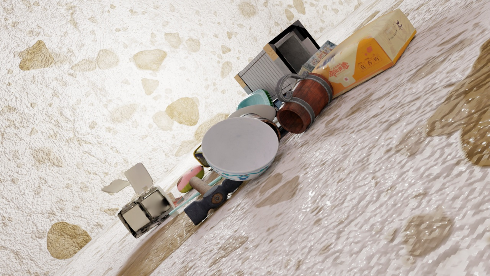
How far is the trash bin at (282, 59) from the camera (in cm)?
109.9
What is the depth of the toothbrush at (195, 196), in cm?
91.8
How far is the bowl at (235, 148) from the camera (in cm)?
68.1
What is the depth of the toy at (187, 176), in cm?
113.1
